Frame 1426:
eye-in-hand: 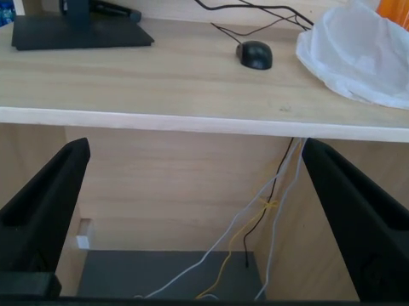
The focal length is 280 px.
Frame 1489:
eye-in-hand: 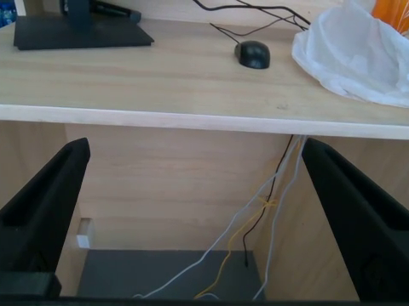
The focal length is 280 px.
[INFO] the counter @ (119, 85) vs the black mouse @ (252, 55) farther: black mouse
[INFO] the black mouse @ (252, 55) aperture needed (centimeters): 5.7
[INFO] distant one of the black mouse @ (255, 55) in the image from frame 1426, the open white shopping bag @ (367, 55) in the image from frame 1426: black mouse
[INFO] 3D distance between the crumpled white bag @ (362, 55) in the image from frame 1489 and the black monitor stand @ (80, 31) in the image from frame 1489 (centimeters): 44.7
